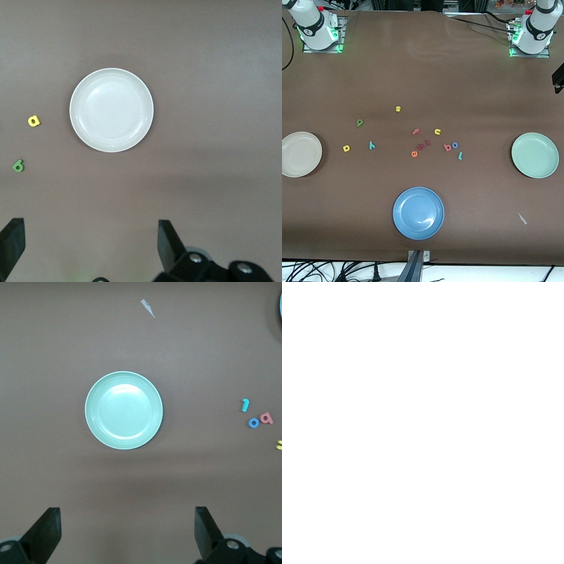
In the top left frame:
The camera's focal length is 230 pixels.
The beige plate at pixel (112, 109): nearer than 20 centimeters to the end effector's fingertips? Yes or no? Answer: no
